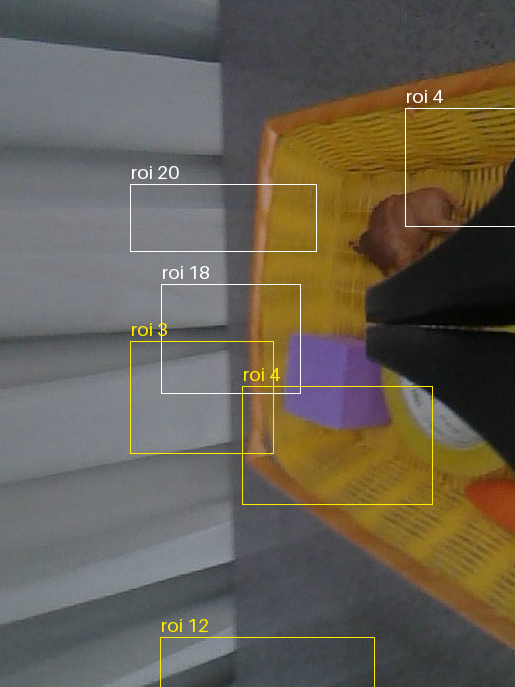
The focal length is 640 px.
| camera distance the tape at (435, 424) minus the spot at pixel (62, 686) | -0.23 m. |
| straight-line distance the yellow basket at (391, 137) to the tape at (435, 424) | 0.19 m. |
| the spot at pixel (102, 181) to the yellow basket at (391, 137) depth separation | 0.20 m. |
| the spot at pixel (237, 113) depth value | 0.65 m. |
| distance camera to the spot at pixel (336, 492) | 0.48 m. |
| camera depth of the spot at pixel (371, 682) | 0.54 m. |
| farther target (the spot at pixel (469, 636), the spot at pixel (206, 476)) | The spot at pixel (206, 476). |
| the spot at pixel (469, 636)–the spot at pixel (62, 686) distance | 0.40 m. |
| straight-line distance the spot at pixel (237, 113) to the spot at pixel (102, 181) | 0.15 m. |
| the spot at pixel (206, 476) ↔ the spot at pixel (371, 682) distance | 0.28 m. |
